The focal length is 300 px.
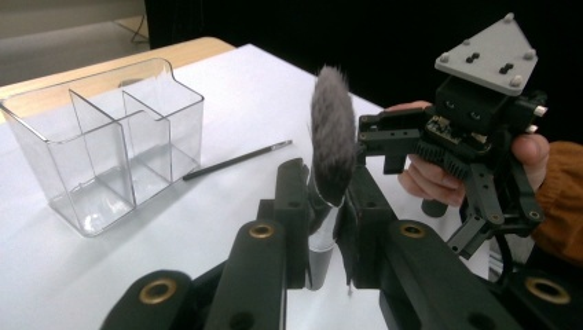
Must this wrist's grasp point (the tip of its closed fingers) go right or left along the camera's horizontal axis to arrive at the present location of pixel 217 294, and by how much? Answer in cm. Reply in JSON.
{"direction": "left", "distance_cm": 2.4}

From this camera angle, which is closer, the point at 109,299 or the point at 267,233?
the point at 267,233

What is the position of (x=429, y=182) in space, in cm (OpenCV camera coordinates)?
(11.8, 1.5, 25.0)

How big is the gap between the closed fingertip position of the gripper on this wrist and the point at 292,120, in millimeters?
329

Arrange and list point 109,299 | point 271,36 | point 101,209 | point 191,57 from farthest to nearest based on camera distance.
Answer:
point 271,36 > point 191,57 > point 101,209 > point 109,299

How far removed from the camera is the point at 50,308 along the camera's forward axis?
199mm

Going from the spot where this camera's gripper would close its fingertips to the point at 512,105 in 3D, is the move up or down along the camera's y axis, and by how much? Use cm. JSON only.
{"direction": "up", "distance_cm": 4.7}

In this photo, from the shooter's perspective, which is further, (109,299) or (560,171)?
(560,171)

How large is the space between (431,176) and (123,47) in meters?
1.593

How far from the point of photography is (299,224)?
77 mm

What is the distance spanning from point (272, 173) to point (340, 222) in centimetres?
25.8

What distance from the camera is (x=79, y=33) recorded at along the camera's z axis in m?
1.328

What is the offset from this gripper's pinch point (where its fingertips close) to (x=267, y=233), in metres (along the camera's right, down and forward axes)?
(-0.016, 0.010, -0.041)

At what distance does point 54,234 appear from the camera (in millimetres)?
234

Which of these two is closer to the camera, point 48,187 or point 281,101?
point 48,187

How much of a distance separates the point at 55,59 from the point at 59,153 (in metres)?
1.392

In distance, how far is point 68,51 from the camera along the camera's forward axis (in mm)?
1258

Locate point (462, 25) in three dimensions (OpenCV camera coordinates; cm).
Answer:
(44.5, -36.0, 76.2)

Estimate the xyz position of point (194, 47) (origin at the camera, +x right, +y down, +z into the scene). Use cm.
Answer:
(-18.4, -22.5, 56.8)

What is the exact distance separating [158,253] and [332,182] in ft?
0.716

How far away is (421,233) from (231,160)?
0.935 feet

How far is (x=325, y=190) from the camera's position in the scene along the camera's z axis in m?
0.078

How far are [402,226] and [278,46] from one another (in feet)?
3.672

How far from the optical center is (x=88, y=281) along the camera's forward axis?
0.216 metres

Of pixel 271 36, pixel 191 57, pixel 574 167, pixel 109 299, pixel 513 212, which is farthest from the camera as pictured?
pixel 271 36

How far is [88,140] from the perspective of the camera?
19.0 cm

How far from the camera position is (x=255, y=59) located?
0.547 metres
